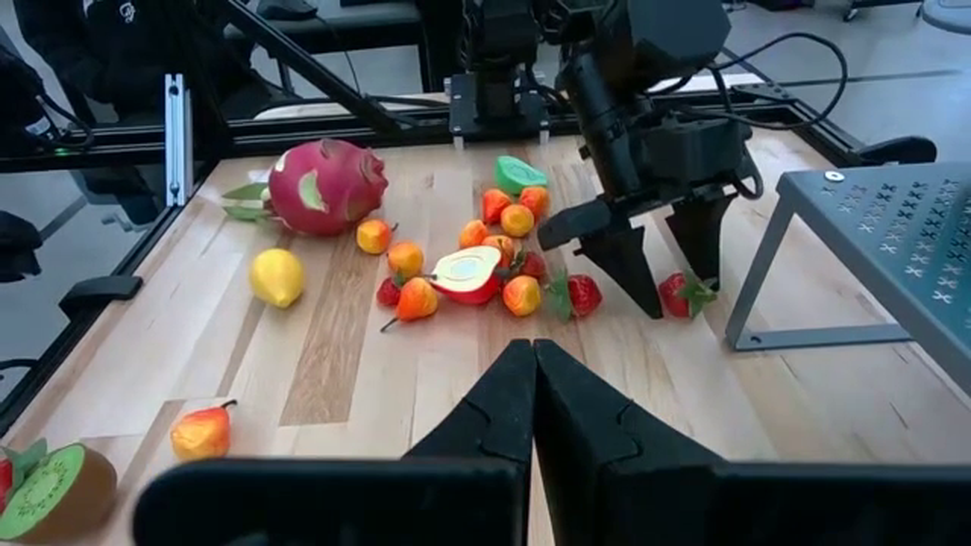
the lemon seen at 275,270 ↔ the yellow fruit seen at 518,214 distance: 21.4 cm
closer: the yellow fruit seen at 518,214 or the lemon seen at 275,270: the lemon
